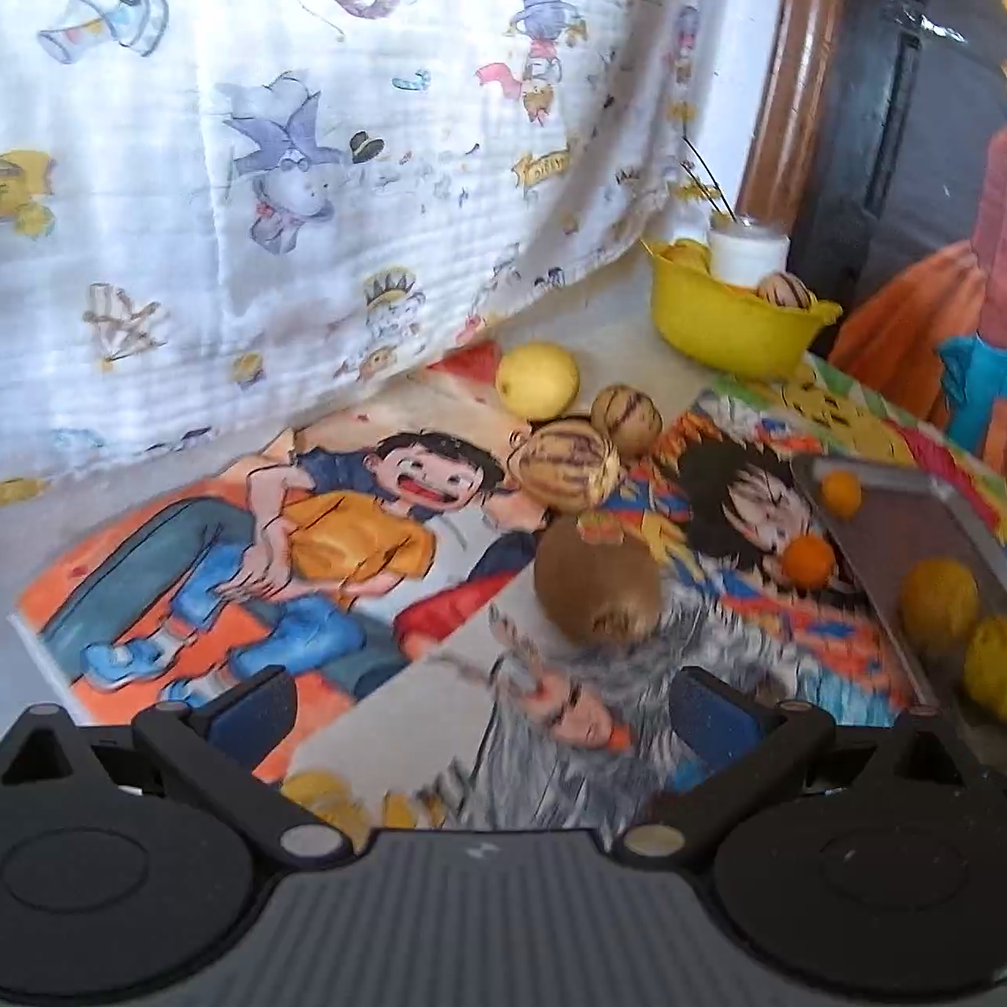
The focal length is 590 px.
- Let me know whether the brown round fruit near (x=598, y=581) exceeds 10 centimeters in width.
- No
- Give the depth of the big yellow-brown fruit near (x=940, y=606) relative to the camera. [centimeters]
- Approximately 25.4 centimeters
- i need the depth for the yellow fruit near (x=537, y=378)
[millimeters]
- Approximately 378 millimeters
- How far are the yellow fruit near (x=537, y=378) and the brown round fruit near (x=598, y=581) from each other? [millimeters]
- Approximately 191 millimeters
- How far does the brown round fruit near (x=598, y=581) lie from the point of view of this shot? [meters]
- Approximately 0.230 meters
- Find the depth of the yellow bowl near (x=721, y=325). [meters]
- Approximately 0.493 meters
